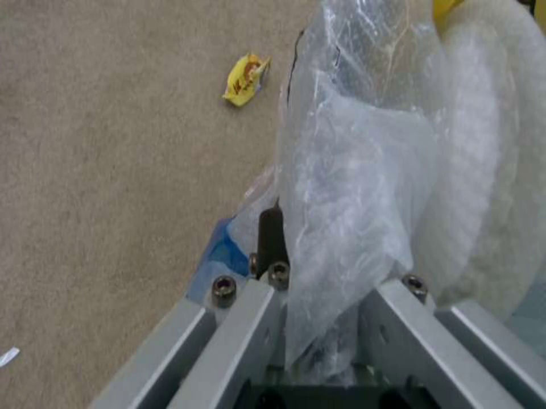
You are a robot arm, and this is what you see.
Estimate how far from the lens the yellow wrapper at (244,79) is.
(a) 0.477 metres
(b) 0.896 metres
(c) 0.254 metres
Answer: a
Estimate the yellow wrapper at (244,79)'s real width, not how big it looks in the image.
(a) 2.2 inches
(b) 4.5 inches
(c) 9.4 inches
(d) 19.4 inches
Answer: a
